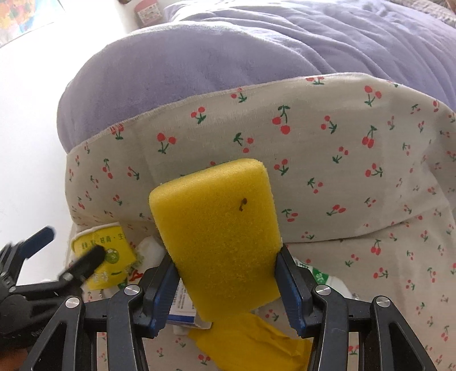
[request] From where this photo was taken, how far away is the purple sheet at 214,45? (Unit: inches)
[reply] Somewhere near 5.9 inches.
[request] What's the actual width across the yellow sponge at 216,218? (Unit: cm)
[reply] The yellow sponge at 216,218: about 5.8 centimeters.
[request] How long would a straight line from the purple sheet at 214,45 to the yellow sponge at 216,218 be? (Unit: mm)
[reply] Somewhere around 161 millimeters.
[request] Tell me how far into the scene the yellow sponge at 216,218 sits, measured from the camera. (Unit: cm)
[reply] It's roughly 9.3 centimeters from the lens.
